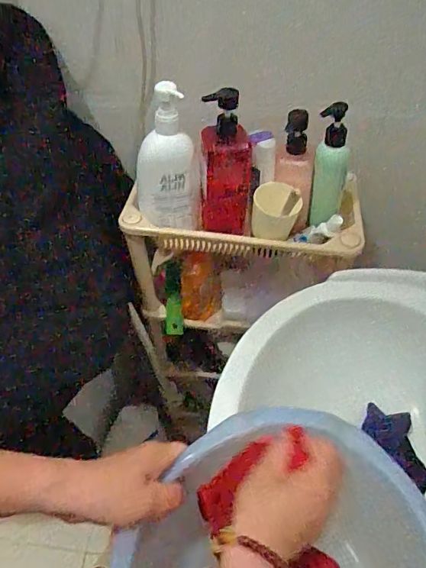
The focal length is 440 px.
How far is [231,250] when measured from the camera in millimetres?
755

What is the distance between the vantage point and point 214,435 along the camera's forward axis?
1.401 ft

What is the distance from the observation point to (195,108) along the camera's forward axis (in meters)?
0.623

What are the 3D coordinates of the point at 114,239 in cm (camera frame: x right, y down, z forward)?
(-19.4, -8.8, 87.8)

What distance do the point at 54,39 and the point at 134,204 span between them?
12.25 inches

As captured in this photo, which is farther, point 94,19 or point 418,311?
point 94,19

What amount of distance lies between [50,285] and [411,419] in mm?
670

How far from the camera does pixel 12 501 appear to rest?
0.334m

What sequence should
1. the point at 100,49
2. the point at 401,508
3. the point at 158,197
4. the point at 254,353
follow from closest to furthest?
the point at 401,508 → the point at 254,353 → the point at 158,197 → the point at 100,49

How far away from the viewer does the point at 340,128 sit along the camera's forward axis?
2.025 feet

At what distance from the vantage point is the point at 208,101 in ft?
2.001

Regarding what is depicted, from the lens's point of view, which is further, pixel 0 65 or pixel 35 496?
pixel 0 65

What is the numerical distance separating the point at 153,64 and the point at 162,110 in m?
0.191

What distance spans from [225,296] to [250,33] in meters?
0.469

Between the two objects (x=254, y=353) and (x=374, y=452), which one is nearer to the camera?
(x=374, y=452)

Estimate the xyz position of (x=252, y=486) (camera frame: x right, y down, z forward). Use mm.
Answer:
(33, 171, 374)

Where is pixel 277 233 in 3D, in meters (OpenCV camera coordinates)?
(0.104, -0.081, 0.715)

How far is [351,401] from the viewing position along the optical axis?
692mm

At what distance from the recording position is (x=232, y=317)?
2.873 ft

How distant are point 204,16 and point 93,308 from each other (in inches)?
22.14

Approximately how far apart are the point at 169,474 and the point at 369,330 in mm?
403

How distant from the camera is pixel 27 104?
0.738 meters

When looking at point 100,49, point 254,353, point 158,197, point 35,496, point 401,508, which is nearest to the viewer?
point 35,496
